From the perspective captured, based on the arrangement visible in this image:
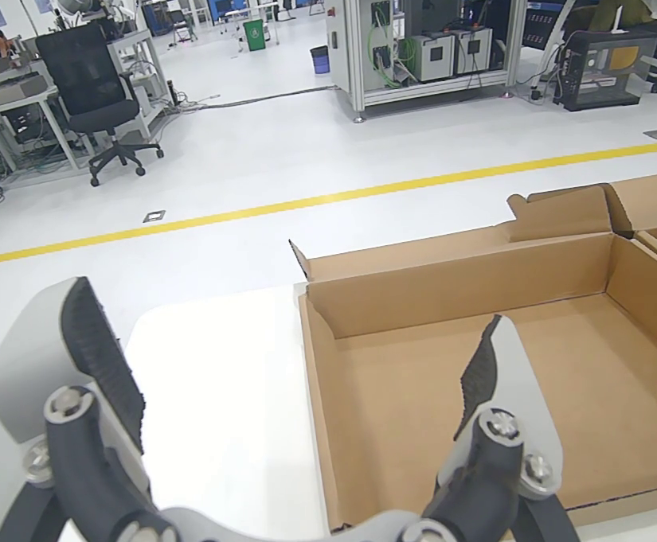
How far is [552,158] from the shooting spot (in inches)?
87.83

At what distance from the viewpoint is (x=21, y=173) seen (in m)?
3.124

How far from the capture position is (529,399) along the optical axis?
9.5 centimetres

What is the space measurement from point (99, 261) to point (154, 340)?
69.97 inches

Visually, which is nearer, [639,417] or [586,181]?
[639,417]

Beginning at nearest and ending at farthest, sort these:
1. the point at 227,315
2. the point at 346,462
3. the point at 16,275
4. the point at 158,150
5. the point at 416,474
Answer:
1. the point at 346,462
2. the point at 416,474
3. the point at 227,315
4. the point at 16,275
5. the point at 158,150

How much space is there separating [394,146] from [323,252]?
1166mm

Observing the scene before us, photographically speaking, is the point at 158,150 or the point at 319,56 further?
the point at 319,56

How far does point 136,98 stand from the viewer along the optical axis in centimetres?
291.1

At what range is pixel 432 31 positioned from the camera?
3.056 m

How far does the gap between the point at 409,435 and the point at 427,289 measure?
0.485 ft

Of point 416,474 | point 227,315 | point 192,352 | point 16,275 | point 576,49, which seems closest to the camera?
point 416,474

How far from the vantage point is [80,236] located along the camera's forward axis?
7.058ft

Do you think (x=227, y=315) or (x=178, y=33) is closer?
(x=227, y=315)

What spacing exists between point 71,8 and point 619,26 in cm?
403.9

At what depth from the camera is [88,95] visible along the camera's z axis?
2.692 meters

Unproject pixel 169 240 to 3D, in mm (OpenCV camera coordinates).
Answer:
(-853, -165, 1980)

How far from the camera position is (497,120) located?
2728 millimetres

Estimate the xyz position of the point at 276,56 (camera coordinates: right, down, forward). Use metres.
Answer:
(-0.672, -2.791, 5.011)

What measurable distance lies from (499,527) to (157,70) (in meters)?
4.693

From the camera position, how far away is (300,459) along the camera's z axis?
1.028 ft

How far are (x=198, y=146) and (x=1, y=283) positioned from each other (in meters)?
1.796

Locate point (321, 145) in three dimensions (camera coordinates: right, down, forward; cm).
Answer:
(-5.3, -88.2, 273.7)
